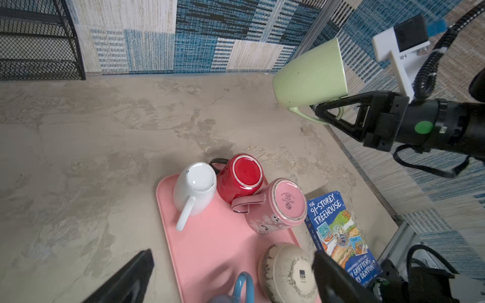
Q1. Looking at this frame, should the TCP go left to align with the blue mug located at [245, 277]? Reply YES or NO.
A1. NO.

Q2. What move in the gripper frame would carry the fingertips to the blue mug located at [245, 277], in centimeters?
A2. 2.4 cm to the right, then 23.4 cm down, then 10.6 cm forward.

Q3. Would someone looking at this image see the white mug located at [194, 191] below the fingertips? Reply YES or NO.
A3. NO.

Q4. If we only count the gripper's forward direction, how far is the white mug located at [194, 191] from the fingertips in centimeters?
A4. 16.0 cm.

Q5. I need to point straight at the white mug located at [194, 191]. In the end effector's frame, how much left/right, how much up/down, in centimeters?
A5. 6.0 cm to the left, then 10.1 cm down.

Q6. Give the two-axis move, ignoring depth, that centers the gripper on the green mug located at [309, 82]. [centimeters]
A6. 11.8 cm to the right, then 5.4 cm up.

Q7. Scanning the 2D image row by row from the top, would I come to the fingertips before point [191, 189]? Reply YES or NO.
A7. NO.

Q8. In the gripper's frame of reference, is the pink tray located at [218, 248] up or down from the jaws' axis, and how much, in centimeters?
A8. 24.1 cm down.

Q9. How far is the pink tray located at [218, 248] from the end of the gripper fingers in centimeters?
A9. 29.0 cm.

